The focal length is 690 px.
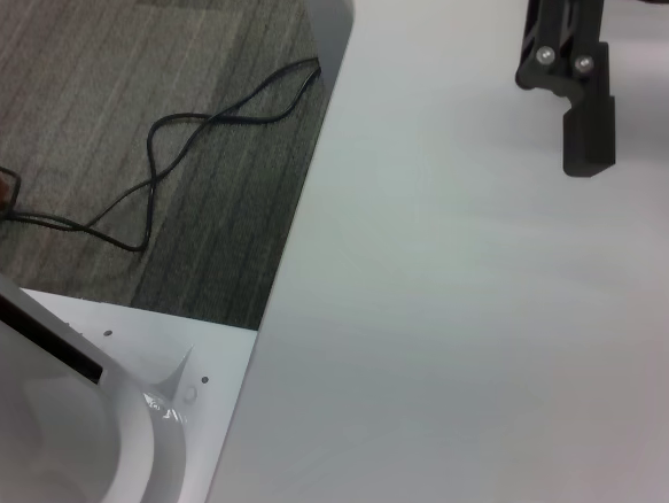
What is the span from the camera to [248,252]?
1076mm

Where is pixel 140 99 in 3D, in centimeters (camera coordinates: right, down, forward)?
(-34.6, -27.1, 125.5)

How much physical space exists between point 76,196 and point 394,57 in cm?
98.2

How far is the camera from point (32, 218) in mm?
1161

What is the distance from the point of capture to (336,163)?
11.20 inches

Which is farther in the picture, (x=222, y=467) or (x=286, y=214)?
(x=286, y=214)

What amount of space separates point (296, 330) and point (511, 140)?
0.11m

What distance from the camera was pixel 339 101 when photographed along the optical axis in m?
0.30

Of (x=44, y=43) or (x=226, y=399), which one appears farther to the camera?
(x=44, y=43)

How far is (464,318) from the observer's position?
246 mm

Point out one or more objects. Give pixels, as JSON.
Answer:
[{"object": "black cable", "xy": [195, 133]}]

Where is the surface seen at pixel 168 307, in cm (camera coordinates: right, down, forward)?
(-25.1, 8.4, 105.2)

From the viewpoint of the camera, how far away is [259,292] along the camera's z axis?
1040 mm

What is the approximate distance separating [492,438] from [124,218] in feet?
3.29

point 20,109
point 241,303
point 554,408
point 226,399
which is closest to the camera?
point 554,408

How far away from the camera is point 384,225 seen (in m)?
0.27

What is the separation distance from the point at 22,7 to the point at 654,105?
1429mm

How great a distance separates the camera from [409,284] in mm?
255
